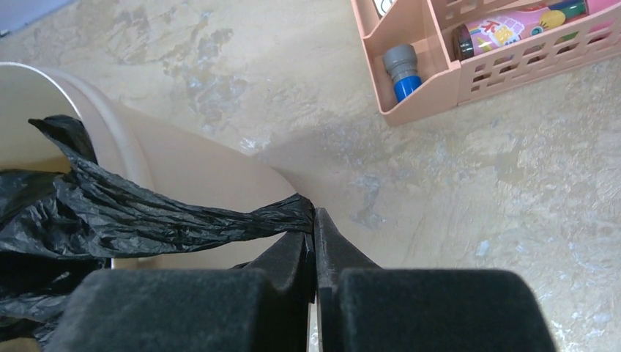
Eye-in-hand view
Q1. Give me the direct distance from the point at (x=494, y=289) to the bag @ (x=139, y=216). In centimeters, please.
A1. About 13.0 cm.

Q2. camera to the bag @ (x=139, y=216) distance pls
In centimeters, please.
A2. About 12.7 cm.

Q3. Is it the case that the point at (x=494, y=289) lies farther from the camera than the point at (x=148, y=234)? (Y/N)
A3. N.

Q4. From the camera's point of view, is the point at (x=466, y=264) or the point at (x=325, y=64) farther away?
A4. The point at (x=325, y=64).

